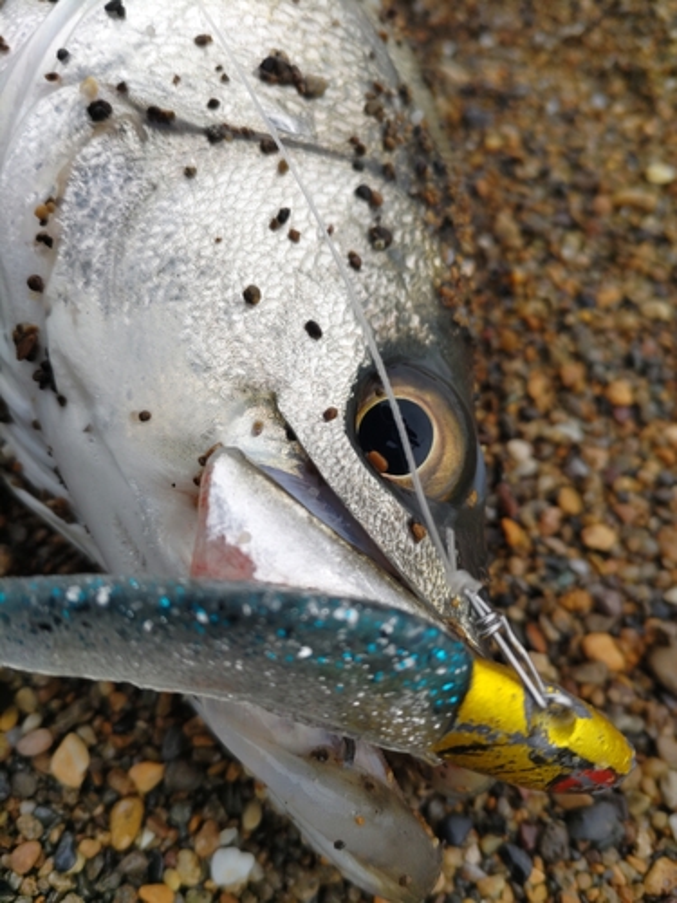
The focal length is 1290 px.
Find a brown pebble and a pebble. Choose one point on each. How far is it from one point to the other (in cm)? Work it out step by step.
Brown pebble: at (71, 761), depth ≈ 26.9 cm
Pebble: at (596, 826), depth ≈ 28.6 cm
Offset across the image ≈ 11.4 cm
Depth offset = 28.6 - 26.9 = 1.7 cm
Straight-line distance = sqrt(offset across the image^2 + depth offset^2) = sqrt(11.4^2 + 1.7^2) = 11.5 cm
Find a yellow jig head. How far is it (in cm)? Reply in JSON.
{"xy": [533, 737], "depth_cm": 21.2}
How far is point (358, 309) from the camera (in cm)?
23.0
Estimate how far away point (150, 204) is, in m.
0.23
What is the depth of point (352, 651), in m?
0.19
